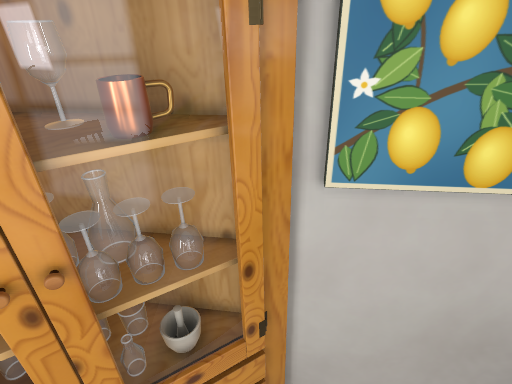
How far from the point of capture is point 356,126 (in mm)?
566

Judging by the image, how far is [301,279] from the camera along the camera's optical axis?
80.7cm

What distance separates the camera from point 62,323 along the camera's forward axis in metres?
0.468

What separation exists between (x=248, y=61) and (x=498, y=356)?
1.034 metres

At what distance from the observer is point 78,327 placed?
48.5cm

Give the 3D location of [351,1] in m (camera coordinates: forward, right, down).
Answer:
(0.474, 0.150, -0.299)

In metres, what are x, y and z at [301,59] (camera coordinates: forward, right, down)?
(0.549, 0.083, -0.241)

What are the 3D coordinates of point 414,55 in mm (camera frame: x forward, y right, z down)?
(498, 261, -225)

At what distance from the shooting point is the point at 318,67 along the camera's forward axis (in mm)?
552

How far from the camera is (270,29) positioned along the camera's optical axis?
46.8 centimetres

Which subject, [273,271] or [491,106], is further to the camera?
[273,271]

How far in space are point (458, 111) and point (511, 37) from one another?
0.404ft

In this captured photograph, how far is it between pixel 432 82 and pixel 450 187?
21.5 centimetres

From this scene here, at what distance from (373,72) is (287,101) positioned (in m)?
0.153

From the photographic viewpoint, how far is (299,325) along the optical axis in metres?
0.896

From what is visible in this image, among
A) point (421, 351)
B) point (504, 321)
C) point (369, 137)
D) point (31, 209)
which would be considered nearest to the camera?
point (31, 209)

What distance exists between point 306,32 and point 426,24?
188mm

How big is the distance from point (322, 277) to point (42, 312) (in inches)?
23.73

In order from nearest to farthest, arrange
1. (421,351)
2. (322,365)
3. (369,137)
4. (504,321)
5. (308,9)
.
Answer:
(308,9) → (369,137) → (504,321) → (421,351) → (322,365)

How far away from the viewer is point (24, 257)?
0.401 metres

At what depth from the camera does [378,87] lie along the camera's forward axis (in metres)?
0.528

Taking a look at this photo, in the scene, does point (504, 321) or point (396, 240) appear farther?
point (504, 321)

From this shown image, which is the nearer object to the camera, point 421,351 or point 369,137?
point 369,137
